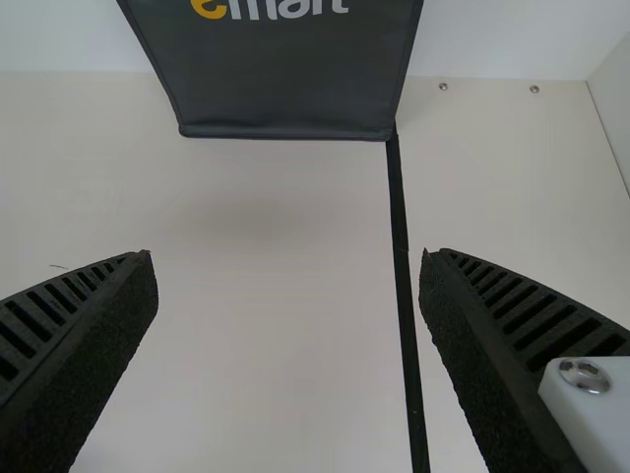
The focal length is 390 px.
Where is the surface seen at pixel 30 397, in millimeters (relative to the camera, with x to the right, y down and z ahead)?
(-47, 27, 63)

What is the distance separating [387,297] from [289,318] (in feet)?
0.374

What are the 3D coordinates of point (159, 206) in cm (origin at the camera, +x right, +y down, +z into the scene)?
(-19.8, -3.8, 49.1)

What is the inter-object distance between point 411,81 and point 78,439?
2.017 feet

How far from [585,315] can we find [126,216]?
0.504 meters

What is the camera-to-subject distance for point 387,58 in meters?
0.427

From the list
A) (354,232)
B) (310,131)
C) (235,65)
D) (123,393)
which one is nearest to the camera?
(123,393)

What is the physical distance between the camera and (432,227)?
484mm

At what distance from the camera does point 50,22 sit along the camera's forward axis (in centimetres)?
51.5

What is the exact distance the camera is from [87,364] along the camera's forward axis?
0.078 metres

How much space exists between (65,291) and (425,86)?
0.595 m

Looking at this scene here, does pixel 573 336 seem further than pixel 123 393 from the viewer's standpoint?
No

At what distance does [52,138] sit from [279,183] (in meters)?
0.328

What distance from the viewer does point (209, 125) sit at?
1.719 feet

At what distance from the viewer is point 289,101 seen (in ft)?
1.587

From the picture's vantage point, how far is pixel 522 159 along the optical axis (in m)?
0.530

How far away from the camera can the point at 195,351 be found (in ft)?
1.367

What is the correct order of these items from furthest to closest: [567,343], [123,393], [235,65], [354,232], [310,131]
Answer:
1. [310,131]
2. [354,232]
3. [235,65]
4. [123,393]
5. [567,343]

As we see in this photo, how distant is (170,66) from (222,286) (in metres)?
0.255

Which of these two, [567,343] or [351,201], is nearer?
[567,343]

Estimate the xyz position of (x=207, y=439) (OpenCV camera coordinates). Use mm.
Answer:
(-108, 202, 381)

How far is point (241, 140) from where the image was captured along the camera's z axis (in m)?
0.536

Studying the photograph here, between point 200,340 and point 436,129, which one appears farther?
point 436,129
